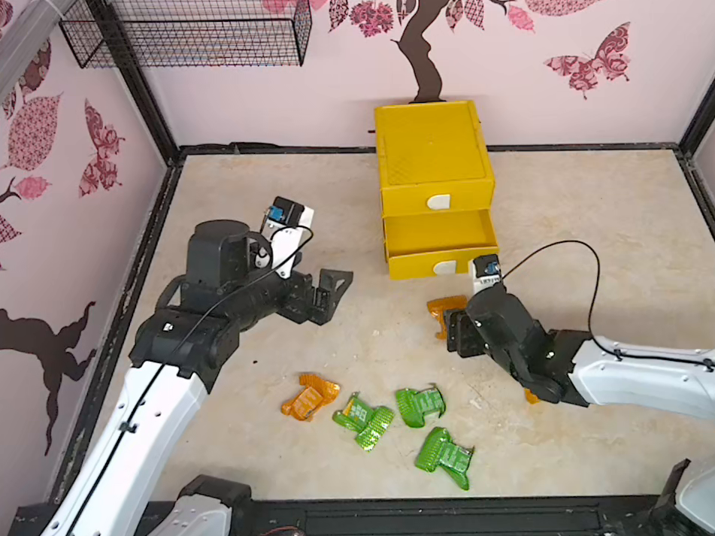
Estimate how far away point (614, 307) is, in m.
0.988
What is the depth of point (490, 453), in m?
0.825
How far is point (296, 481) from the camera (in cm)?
80.8
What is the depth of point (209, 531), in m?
0.603
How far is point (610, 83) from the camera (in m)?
1.158
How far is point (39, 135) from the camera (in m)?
0.838
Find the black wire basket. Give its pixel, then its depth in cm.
(133, 10), 107.0 cm
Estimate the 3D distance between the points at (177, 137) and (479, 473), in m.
0.952
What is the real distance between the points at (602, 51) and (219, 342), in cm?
93.1
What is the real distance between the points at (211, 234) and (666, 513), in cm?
63.1
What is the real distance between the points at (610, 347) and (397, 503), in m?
0.423
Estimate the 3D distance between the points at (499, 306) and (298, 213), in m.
0.270
